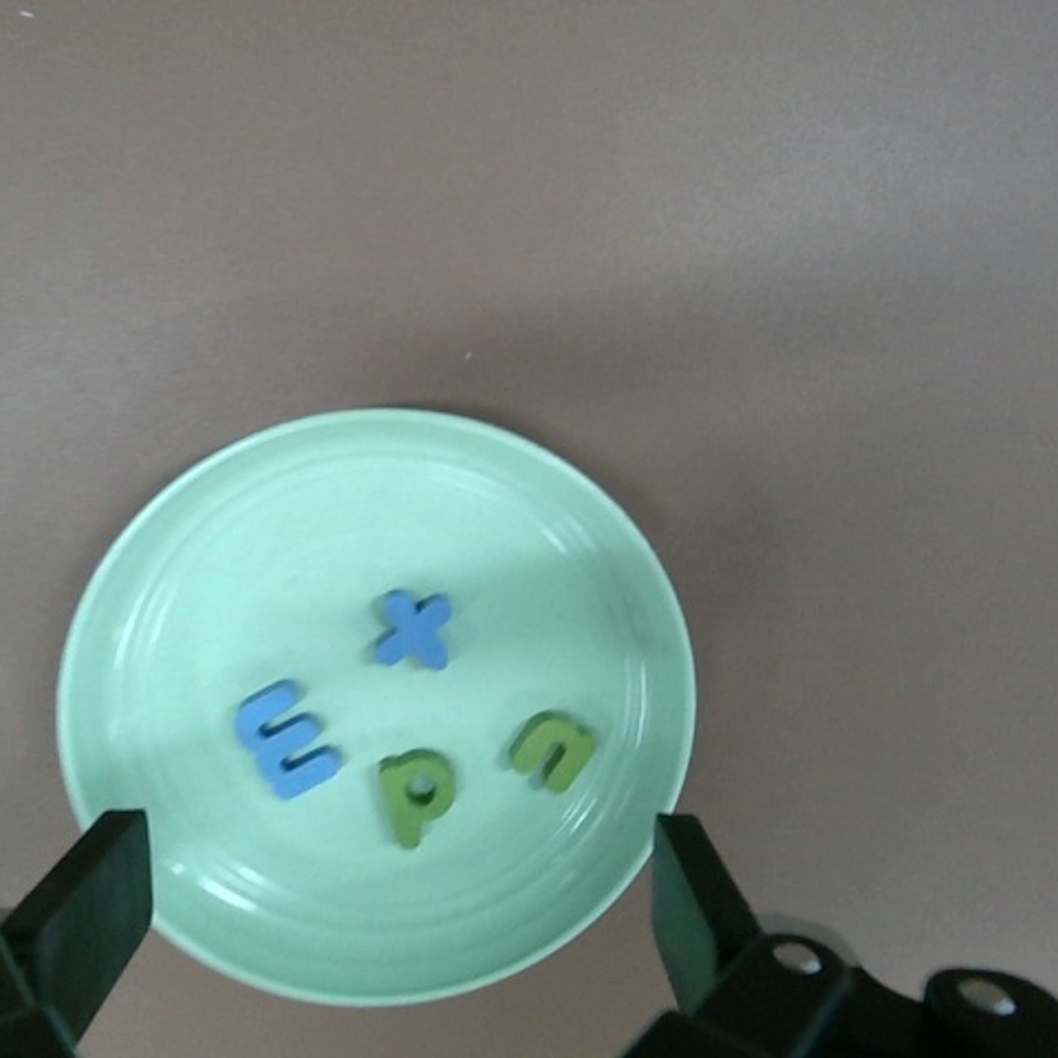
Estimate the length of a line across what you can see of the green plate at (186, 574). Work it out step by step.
Actual size ≈ 19.8 cm
Edge pixels: (203, 462), (556, 949)
Apparent size = sqrt((556 - 203)^2 + (949 - 462)^2) = 601 px
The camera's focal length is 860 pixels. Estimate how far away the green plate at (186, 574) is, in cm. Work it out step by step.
Depth = focal length * actual size / apparent size = 860 * 19.8 / 601 = 28.3 cm
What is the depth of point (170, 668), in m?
0.281
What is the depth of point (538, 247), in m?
0.274
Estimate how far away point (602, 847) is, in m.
0.295
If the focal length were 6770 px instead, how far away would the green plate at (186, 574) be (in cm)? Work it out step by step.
Depth = focal length * actual size / apparent size = 6770 * 19.8 / 601 = 223.0 cm
